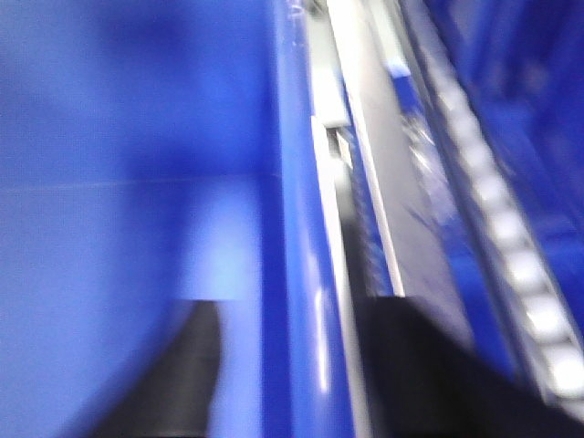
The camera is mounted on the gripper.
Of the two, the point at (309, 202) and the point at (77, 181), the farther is the point at (77, 181).
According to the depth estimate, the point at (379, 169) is 37 cm from the camera.
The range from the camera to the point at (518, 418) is 7 cm.
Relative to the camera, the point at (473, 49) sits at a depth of 42 cm.
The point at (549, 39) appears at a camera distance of 36 cm.
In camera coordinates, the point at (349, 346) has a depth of 14 cm.
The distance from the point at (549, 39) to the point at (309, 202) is 30 cm.
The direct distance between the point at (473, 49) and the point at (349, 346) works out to 37 cm.
